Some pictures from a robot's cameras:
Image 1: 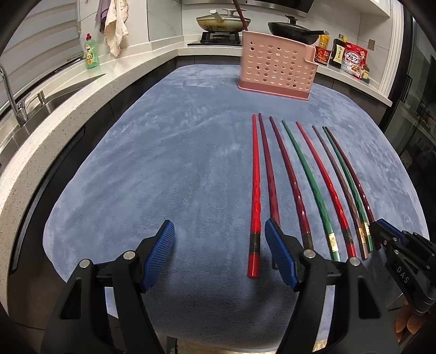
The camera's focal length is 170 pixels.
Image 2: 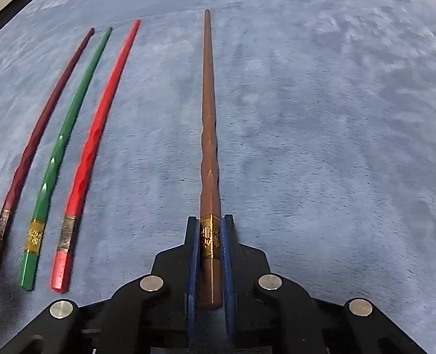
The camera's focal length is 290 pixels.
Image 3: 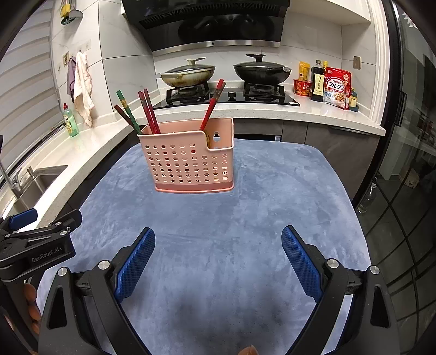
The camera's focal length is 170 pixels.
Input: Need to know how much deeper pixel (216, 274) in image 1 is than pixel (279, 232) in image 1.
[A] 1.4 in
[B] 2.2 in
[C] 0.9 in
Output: C
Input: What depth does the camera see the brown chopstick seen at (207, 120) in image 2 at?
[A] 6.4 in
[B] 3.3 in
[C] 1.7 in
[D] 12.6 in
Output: A
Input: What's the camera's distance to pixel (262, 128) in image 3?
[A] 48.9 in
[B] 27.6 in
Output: B
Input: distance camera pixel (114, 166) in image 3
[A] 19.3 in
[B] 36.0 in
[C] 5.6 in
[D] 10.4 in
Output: A
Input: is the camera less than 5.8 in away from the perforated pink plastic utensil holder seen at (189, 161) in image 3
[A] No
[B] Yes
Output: A
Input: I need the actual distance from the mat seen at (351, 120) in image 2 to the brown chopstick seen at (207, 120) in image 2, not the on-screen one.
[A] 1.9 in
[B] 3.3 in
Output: B
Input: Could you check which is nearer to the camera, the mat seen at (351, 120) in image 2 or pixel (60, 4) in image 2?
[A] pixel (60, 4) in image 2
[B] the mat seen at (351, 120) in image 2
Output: B
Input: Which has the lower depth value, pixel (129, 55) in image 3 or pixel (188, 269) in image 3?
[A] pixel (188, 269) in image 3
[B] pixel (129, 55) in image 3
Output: A
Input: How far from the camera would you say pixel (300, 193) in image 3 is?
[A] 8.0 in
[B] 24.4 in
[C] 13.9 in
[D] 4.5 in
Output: C
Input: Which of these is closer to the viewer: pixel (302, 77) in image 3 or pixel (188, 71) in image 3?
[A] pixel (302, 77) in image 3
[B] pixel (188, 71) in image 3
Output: B
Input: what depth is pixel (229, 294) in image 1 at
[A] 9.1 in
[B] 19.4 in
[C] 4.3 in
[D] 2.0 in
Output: C
